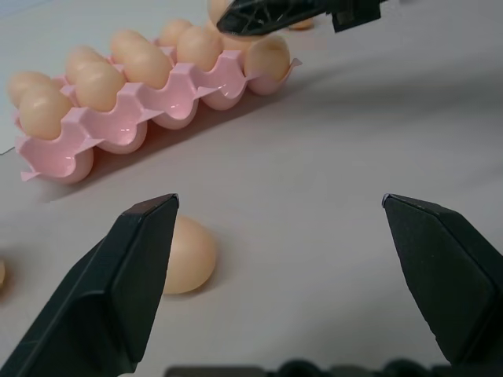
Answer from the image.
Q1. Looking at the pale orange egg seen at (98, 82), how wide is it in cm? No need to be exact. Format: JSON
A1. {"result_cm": 3}

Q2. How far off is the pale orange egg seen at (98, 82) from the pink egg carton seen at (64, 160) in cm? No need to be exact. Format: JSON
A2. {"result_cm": 7}

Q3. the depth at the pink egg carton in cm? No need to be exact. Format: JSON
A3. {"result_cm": 23}

